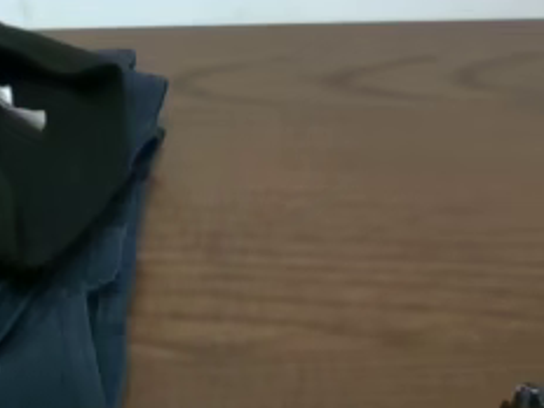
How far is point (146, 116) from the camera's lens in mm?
411

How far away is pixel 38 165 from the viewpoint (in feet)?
0.933

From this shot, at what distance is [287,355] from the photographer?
0.330 meters

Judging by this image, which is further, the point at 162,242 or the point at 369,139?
the point at 369,139

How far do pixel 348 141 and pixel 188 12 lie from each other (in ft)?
0.640

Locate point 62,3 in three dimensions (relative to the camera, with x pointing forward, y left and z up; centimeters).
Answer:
(56.5, 16.2, 15.5)

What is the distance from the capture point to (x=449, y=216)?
0.424 meters

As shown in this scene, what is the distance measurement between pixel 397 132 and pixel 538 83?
135mm

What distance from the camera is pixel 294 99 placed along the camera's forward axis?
0.515 metres

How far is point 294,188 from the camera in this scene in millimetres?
430

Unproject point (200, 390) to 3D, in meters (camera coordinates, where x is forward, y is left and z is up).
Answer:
(0.309, 0.029, -0.074)

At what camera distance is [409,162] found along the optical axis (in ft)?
1.524

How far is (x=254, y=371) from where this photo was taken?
1.052ft

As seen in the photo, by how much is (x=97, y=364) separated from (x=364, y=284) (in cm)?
15.2

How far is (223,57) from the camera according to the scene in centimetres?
56.1

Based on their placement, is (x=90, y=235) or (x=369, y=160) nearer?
(x=90, y=235)

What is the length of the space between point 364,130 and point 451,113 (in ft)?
0.214

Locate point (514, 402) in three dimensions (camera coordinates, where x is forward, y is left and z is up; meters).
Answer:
(0.102, -0.029, -0.024)

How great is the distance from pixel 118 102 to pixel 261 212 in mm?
101

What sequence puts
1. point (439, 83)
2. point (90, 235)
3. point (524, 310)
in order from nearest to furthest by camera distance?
point (90, 235) < point (524, 310) < point (439, 83)

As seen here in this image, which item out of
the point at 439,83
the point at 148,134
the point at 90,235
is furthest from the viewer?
the point at 439,83

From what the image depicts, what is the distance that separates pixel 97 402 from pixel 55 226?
0.208 ft

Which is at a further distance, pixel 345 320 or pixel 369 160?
pixel 369 160
